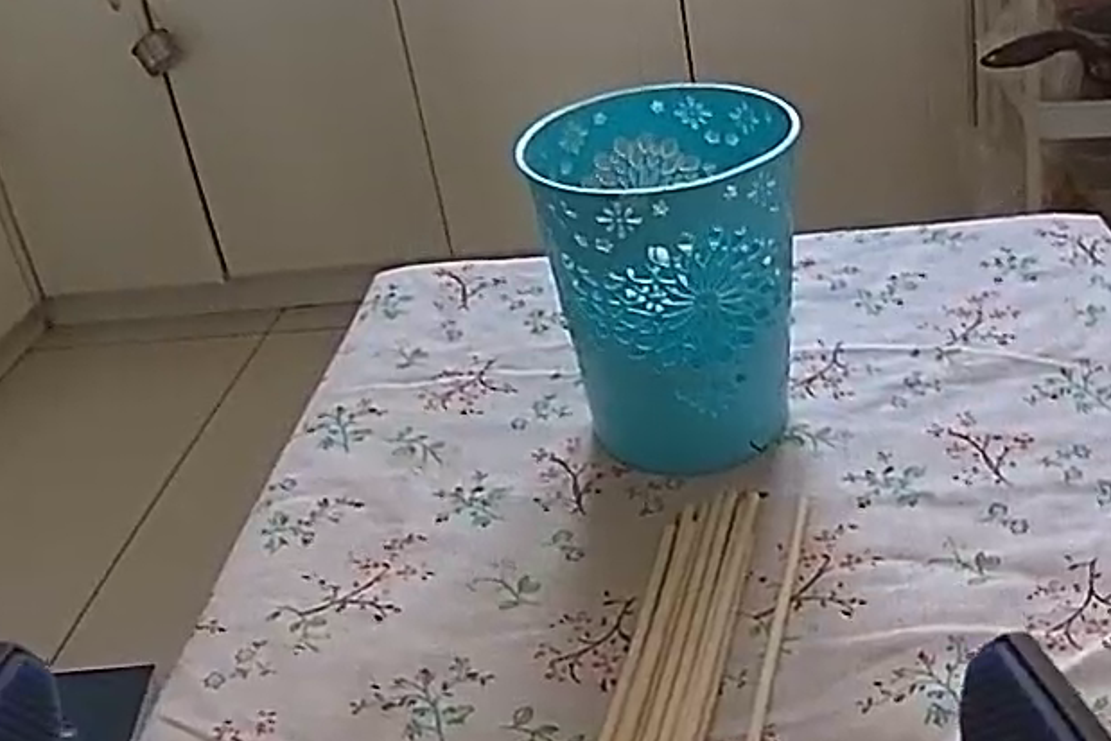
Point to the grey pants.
Can't see any grey pants
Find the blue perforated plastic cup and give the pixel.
<668, 273>
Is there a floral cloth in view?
Yep
